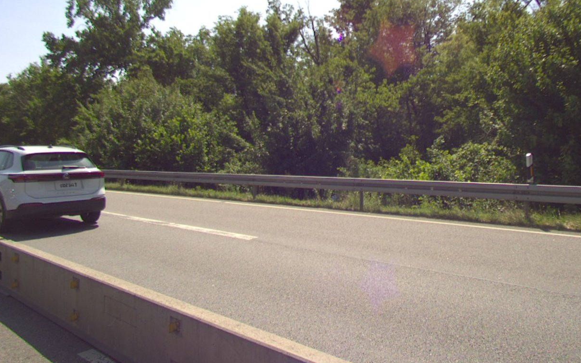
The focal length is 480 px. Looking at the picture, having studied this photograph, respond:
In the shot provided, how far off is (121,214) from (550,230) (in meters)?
7.38

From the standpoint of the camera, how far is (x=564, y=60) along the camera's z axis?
11.0m

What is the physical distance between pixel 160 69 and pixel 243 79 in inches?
234

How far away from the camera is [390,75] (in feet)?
92.2

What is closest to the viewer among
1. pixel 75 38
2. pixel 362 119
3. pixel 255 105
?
pixel 362 119

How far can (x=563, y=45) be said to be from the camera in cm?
1240

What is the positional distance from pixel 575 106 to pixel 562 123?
0.53 meters

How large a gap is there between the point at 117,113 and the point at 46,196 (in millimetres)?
19132

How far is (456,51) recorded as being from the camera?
26637 millimetres

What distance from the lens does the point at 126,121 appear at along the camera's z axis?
2418cm

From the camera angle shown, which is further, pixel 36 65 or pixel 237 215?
pixel 36 65

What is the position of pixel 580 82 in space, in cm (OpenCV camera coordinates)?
(724, -237, 1119)

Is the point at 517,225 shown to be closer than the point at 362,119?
Yes

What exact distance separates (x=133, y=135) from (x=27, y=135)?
3885cm

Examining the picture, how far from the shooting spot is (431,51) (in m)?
30.1

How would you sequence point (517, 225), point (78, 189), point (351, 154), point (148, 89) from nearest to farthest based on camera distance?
point (78, 189)
point (517, 225)
point (351, 154)
point (148, 89)

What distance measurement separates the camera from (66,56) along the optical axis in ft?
146

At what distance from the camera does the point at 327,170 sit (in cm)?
1800

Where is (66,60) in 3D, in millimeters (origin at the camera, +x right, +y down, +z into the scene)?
(-21474, -11434, 47301)

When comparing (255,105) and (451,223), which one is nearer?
(451,223)

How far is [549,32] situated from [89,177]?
1229 centimetres

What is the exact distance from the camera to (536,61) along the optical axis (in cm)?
1228

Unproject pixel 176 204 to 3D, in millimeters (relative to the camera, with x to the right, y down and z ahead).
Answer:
(-3317, 650, 14493)
